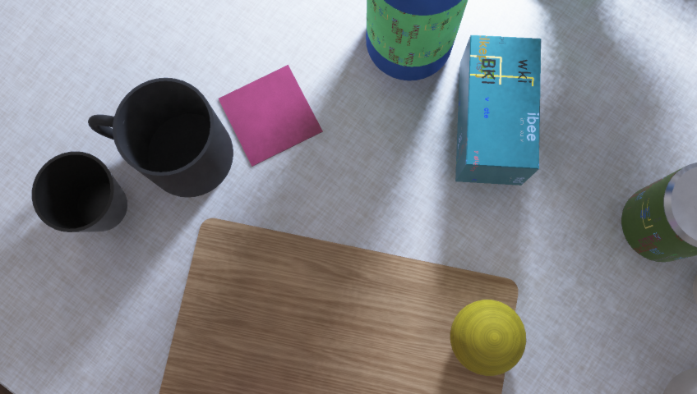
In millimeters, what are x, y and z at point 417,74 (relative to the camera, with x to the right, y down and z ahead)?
(67, -120, 729)

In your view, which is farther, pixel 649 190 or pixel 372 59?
pixel 372 59

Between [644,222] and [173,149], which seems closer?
[644,222]

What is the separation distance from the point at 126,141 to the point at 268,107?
5.73 inches

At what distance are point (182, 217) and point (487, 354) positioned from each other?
31.5 cm

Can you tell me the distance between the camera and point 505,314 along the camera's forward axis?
2.113 feet

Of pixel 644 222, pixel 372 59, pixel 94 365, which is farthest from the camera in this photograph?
pixel 372 59

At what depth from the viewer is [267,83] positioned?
29.36 inches

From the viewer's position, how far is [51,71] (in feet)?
2.471

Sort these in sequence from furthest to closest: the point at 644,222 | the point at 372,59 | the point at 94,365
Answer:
the point at 372,59 → the point at 94,365 → the point at 644,222

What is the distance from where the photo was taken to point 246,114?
740 millimetres

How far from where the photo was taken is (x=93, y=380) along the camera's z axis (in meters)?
0.697

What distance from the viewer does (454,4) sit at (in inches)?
23.26

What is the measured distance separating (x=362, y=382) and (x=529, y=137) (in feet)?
0.886

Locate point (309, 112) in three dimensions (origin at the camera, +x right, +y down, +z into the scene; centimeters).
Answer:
(-3.9, -8.3, 74.0)

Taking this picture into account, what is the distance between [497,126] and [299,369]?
287 millimetres

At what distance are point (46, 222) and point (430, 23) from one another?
14.54 inches

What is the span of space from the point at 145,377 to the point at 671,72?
0.590m

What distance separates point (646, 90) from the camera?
741 millimetres

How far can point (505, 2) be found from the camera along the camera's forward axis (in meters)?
0.760

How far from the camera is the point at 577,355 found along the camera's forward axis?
0.696 m

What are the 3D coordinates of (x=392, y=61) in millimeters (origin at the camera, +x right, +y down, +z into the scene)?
(41, -128, 706)

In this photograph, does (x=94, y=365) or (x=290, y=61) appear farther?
(x=290, y=61)
